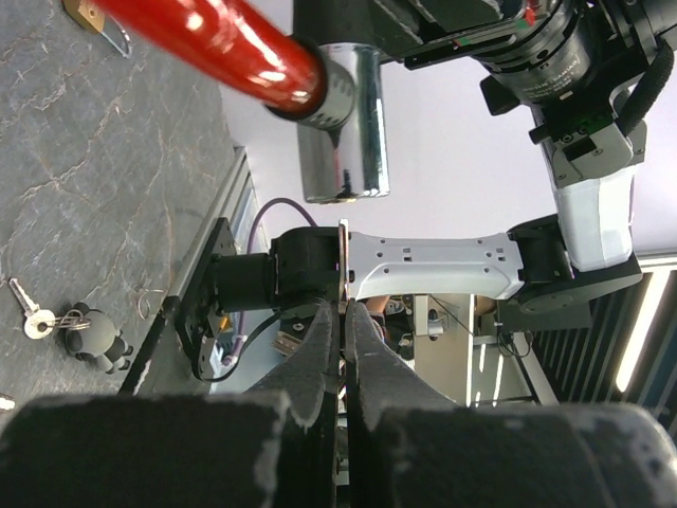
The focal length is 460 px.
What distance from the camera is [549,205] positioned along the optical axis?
0.799 meters

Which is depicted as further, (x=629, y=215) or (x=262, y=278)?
(x=262, y=278)

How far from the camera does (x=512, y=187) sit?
0.779 metres

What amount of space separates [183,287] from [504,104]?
319mm

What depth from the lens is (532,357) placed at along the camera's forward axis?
4.138m

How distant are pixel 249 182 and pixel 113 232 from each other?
44.1 cm

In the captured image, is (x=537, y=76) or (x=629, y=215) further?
(x=629, y=215)

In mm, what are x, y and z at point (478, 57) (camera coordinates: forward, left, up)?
(221, -68, 96)

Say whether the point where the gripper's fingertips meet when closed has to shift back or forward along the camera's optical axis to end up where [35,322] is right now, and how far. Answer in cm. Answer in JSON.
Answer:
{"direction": "forward", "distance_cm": 8.5}

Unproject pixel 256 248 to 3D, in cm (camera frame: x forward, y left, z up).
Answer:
(74.4, 13.2, 0.9)

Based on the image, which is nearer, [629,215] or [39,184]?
[39,184]

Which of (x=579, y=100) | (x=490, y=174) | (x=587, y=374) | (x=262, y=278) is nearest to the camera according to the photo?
(x=579, y=100)

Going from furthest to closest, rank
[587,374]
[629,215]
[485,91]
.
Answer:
[587,374], [629,215], [485,91]

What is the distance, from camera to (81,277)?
0.921ft

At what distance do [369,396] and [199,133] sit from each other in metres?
0.505

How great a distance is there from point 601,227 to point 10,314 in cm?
42.1

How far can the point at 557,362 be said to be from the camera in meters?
3.820

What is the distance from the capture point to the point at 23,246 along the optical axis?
0.235m

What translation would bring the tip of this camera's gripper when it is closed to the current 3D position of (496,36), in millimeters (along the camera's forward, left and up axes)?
(26, -59, 103)

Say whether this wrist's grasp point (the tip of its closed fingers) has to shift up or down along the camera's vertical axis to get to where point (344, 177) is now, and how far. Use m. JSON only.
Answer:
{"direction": "up", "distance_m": 0.039}

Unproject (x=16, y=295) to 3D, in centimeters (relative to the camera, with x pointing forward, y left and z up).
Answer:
(22.6, 15.7, -2.0)

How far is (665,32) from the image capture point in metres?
0.236

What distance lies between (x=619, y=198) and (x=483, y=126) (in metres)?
0.400

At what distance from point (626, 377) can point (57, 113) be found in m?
3.639

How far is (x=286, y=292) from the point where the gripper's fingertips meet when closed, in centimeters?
31.8

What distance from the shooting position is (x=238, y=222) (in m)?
0.653

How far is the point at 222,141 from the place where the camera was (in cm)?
62.4
